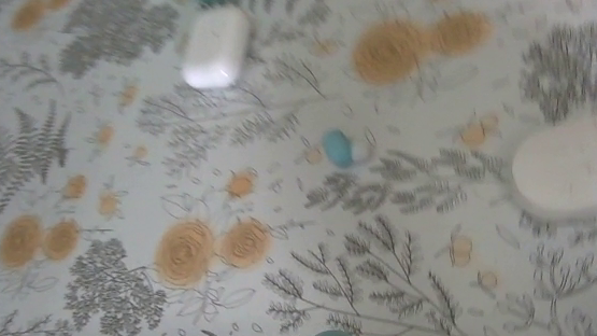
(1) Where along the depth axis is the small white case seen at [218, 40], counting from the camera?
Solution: 27.3 centimeters
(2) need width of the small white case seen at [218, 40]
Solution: 4.0 centimeters
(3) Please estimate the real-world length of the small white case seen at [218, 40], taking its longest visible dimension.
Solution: 5.7 centimeters
